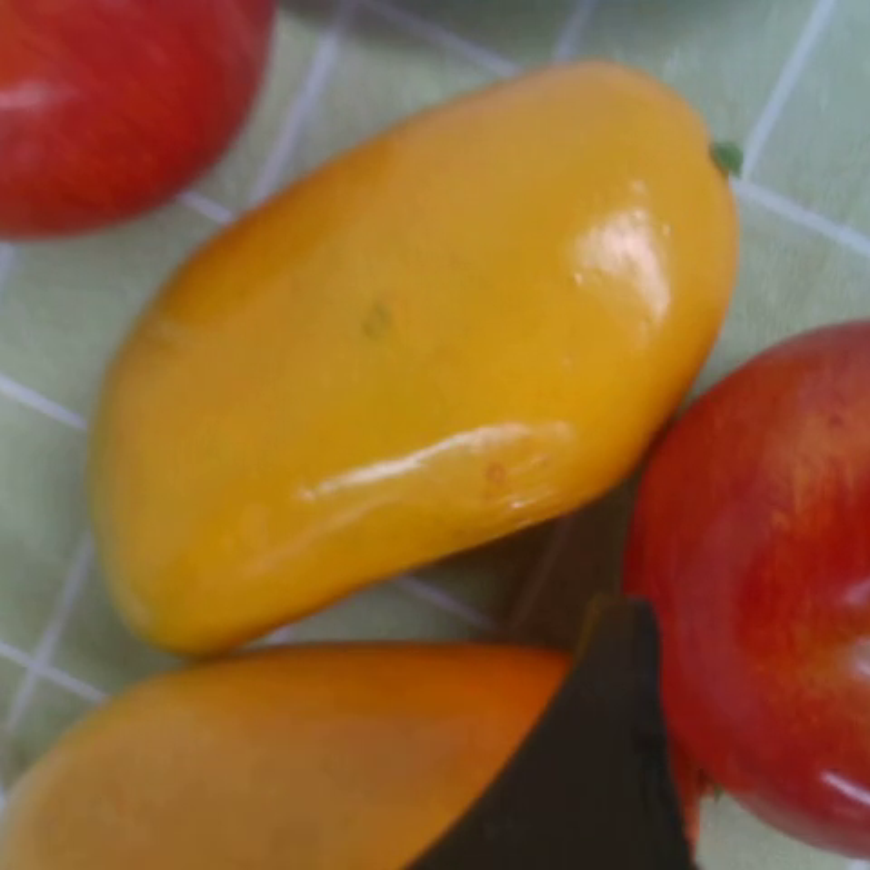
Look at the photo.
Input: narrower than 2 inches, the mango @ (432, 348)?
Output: Nope.
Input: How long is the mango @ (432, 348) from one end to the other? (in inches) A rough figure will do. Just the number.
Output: 4
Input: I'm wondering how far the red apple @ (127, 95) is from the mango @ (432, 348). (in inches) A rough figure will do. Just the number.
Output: 2
